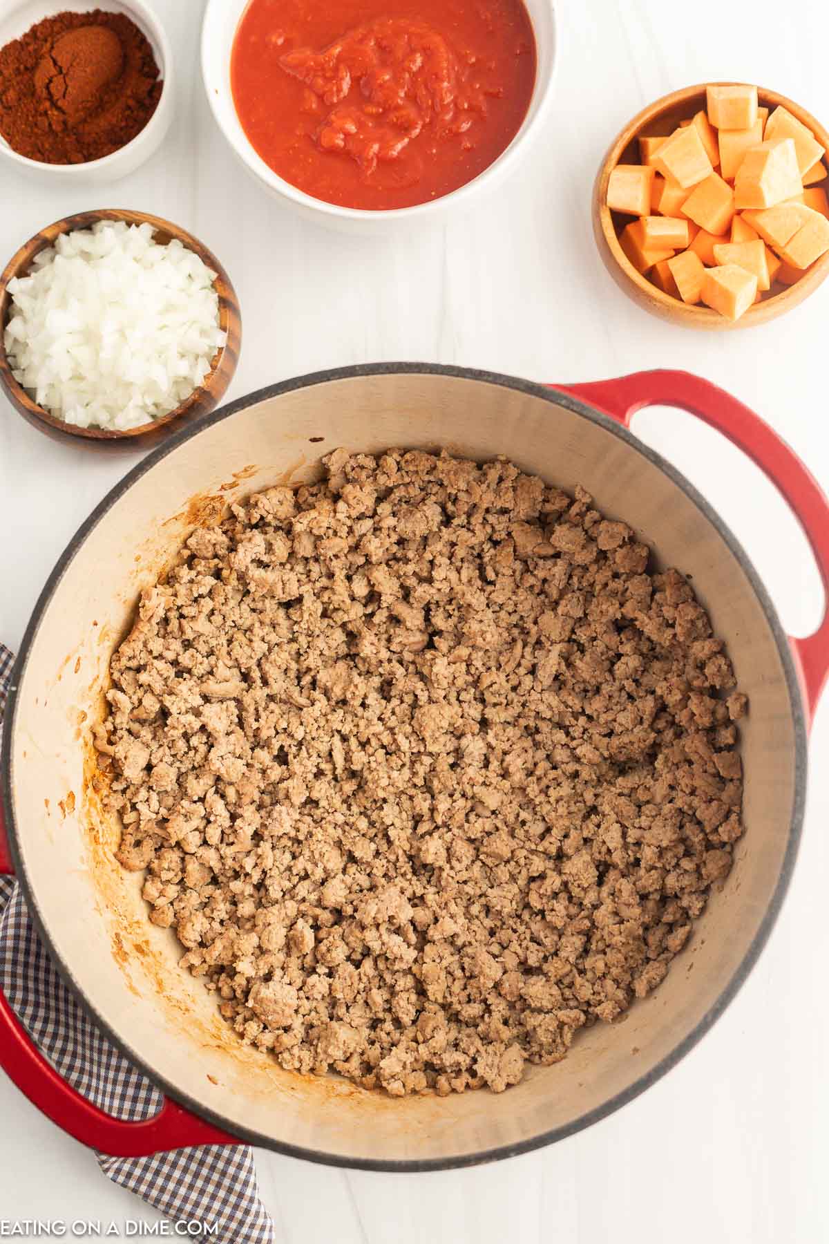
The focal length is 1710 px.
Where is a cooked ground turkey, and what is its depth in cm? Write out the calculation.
Position in the image: (425, 769)
Edges: (197, 530), (639, 993)
Apparent size = √((639 - 197)² + (993 - 530)²) = 640 px
Actual size ≈ 21.0 cm
Depth = focal length · actual size / apparent size = 1710 · 21.0 / 640 = 56.1 cm
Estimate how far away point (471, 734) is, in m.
0.563
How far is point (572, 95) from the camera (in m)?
0.609
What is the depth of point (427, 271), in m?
0.603
